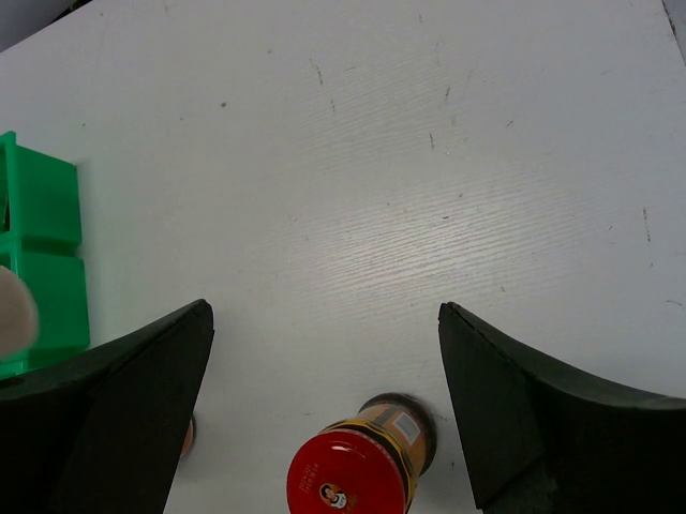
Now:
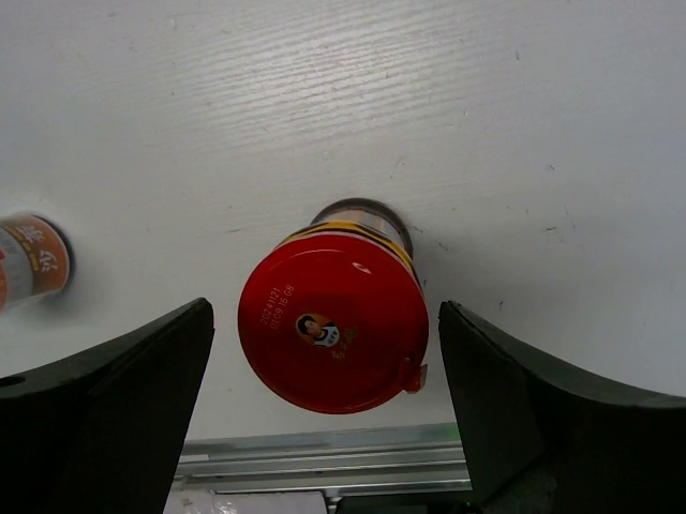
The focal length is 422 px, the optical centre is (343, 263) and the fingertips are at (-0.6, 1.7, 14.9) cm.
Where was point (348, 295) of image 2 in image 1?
[352, 472]
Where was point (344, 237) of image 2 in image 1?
[351, 433]
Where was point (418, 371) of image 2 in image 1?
out of view
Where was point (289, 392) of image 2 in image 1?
out of view
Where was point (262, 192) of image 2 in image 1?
[326, 384]
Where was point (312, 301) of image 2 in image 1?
[330, 475]
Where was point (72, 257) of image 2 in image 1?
[195, 427]
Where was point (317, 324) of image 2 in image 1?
[332, 492]
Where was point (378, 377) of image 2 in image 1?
out of view
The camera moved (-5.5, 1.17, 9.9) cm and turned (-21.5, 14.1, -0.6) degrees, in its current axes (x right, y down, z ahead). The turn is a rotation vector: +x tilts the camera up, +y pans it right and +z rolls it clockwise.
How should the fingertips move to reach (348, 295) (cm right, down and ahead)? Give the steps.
In image 1: (352, 472)
Lens distortion: small
Without the rotation = (352, 472) rotated by (21.5, -14.1, 0.6) degrees = (249, 300)
Disparity in x = 249 - 348 = -99 px
Pixels from centre = 249 - 343 = -94 px
Depth = (focal length * move right - pixels from centre * move ahead) / disparity = (422 * (-5.5) - (-94) * 9.9) / (-99) = (-2321 - (-930.6)) / (-99) = -1390.4 / (-99) = 14.0 cm
Right of the camera = (x - centre x) * depth / focal length = (348 - 343) * 14.0 / 422 = 0.2 cm
Down from the camera = (y - centre y) * depth / focal length = (295 - 263) * 14.0 / 422 = 1.1 cm
From the fingertips = (right, down, depth) - fingertips = (0.2, 1.1, 14.0) - (-0.6, 1.7, 14.9) = (0.8, -0.6, -0.9) cm
If I closed now, would that point be between the fingertips? maybe
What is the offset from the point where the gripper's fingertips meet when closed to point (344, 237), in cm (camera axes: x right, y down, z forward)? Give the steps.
In image 1: (351, 433)
Lens distortion: small
Without the rotation = (351, 433) rotated by (21.5, -14.1, 0.6) degrees = (247, 267)
Disparity in x = 247 - 344 = -97 px
Pixels from centre = 247 - 343 = -96 px
Depth = (focal length * move right - pixels from centre * move ahead) / disparity = (422 * (-5.5) - (-96) * 9.9) / (-97) = (-2321 - (-950.4)) / (-97) = -1370.6 / (-97) = 14.1 cm
Right of the camera = (x - centre x) * depth / focal length = (344 - 343) * 14.1 / 422 = 0.0 cm
Down from the camera = (y - centre y) * depth / focal length = (237 - 263) * 14.1 / 422 = -0.9 cm
From the fingertips = (right, down, depth) - fingertips = (0.0, -0.9, 14.1) - (-0.6, 1.7, 14.9) = (0.6, -2.6, -0.8) cm
If I closed now, would that point be between the fingertips? no
